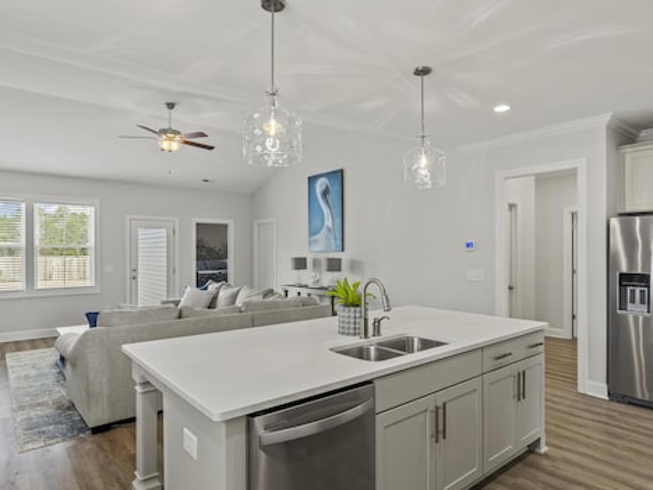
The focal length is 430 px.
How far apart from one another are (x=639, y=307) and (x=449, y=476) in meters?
2.71

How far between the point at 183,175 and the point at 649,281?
6920mm

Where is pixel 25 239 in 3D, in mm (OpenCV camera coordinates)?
(-4680, -88, 6763)

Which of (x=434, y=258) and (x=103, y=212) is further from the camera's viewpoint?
(x=103, y=212)

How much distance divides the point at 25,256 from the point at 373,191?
18.0 feet

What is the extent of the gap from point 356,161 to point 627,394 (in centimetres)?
453

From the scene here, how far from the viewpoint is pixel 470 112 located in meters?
3.88

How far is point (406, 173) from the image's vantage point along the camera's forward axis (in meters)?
3.37

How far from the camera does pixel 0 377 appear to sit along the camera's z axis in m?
4.76

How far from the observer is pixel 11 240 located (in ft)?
21.9

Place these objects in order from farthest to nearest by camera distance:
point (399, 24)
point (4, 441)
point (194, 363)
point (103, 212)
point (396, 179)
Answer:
point (103, 212), point (396, 179), point (4, 441), point (399, 24), point (194, 363)

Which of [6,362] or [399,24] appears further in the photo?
[6,362]

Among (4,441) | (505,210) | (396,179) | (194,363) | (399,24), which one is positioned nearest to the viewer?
(194,363)

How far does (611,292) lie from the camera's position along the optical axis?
3.86 m

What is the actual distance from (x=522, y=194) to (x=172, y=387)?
20.0 ft

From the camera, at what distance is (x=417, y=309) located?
366 cm

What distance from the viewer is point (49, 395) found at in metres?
4.13

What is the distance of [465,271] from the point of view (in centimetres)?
506

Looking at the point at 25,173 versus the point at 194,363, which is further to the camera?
the point at 25,173

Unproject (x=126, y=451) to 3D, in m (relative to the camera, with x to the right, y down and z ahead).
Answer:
(-1.41, 1.45, 3.04)

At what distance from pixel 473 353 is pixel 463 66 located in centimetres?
192

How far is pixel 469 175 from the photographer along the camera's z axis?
5032mm

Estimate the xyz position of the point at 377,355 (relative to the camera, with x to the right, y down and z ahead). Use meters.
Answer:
(0.29, 0.63, 2.44)
